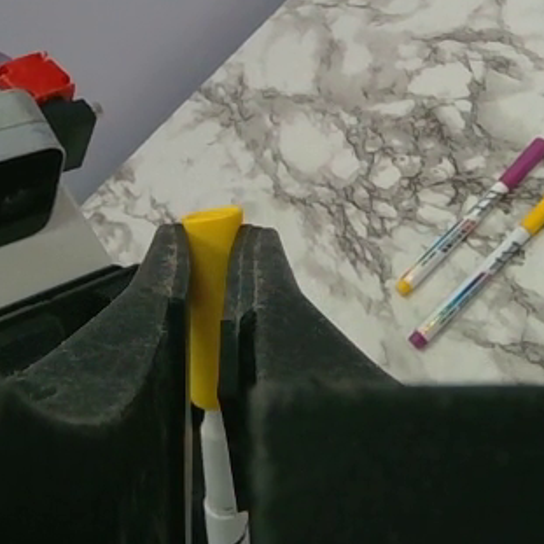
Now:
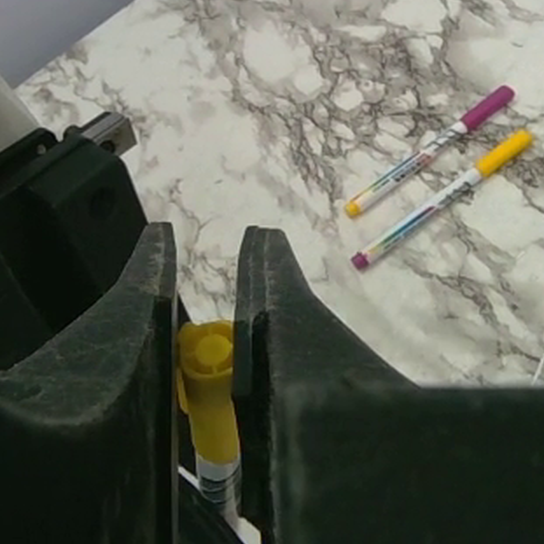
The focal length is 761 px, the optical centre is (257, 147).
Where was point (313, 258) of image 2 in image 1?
[371, 342]
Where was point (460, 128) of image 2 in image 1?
[501, 188]
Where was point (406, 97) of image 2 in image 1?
[443, 165]
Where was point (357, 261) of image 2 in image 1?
[415, 340]
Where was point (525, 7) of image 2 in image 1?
out of view
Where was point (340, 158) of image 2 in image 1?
[385, 237]
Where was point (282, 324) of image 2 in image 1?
on the gripper
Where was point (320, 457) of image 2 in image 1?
on the gripper
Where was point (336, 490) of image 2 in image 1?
on the gripper
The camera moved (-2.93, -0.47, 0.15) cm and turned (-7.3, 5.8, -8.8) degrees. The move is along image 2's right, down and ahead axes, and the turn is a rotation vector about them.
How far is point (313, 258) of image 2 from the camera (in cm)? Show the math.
In image 1: (371, 342)
Lens distortion: small
Corrected for the turn = (371, 342) rotated by (7.3, -5.8, 8.8) degrees = (269, 249)
Shift in x = 269 - 313 = -44 px
Pixels from centre = 269 - 257 = 12 px
Depth = (focal length * move right - pixels from centre * move ahead) / shift = (761 * (-2.93) - 12 * 0.15) / (-44) = (-2229.73 - 1.8) / (-44) = -2231.53 / (-44) = 50.7 cm
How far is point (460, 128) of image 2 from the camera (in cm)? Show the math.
In image 1: (501, 188)
Lens distortion: small
Corrected for the turn = (501, 188) rotated by (7.3, -5.8, 8.8) degrees = (417, 121)
Shift in x = 417 - 460 = -43 px
Pixels from centre = 417 - 257 = 160 px
Depth = (focal length * move right - pixels from centre * move ahead) / shift = (761 * (-2.93) - 160 * 0.15) / (-43) = (-2229.73 - 24) / (-43) = -2253.73 / (-43) = 52.4 cm
